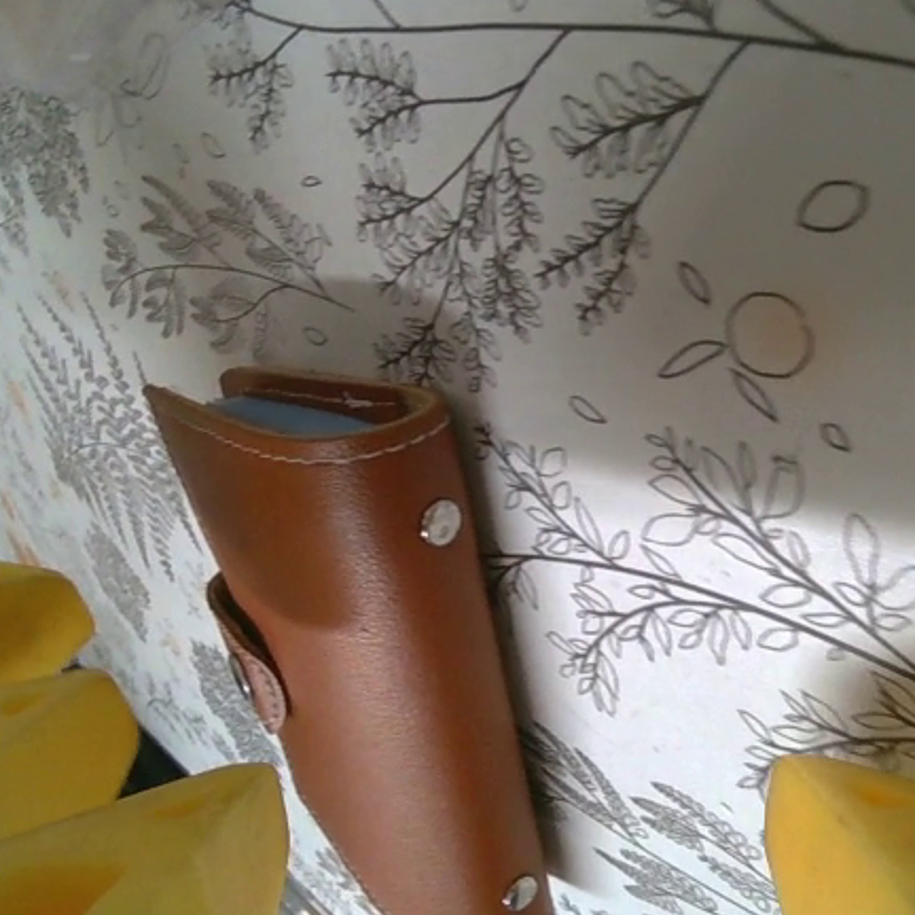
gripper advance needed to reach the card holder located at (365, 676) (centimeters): 3.2
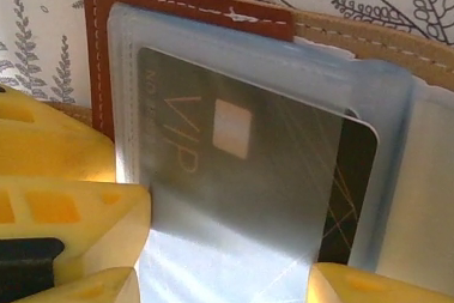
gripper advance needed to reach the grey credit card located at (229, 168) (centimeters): 1.6
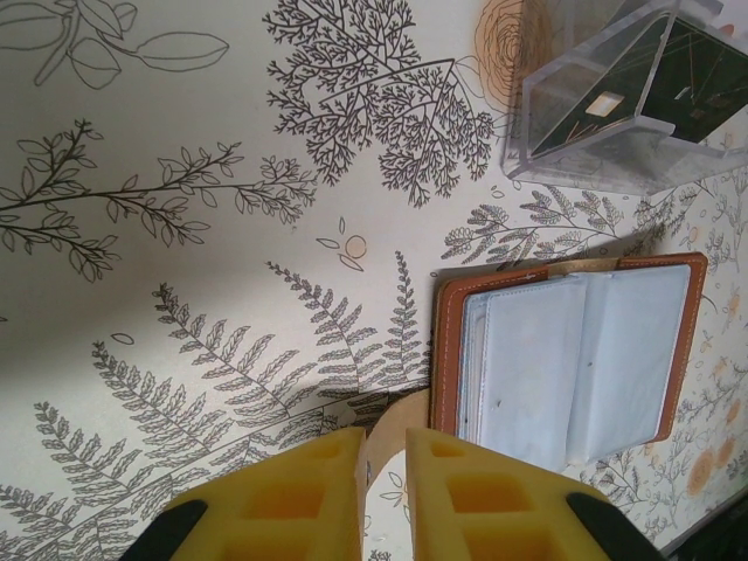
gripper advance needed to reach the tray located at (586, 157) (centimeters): 9.3
